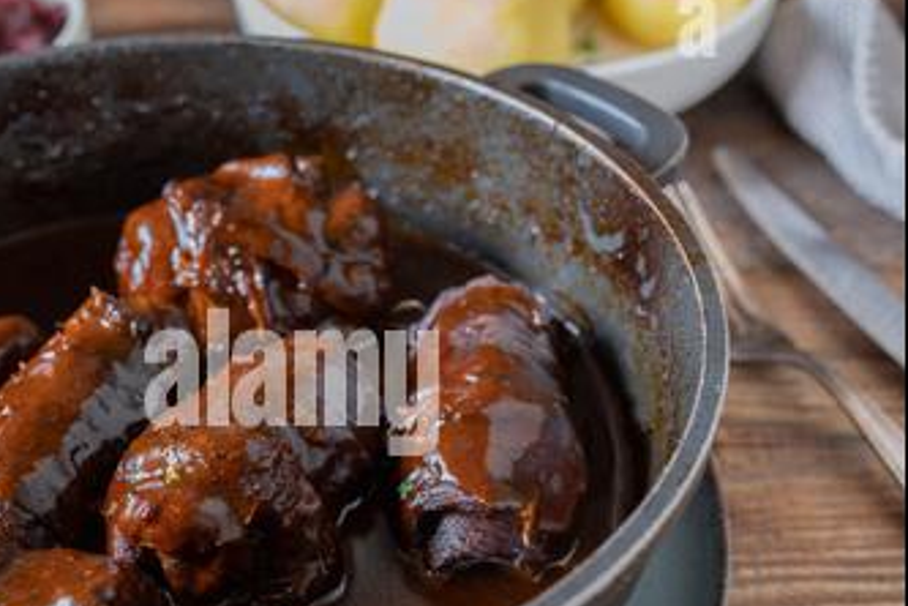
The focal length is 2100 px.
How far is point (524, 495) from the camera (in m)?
0.605
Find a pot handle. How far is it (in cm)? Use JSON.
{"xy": [603, 113], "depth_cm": 69.2}
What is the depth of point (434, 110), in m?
0.714
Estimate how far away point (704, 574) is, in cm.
63.9
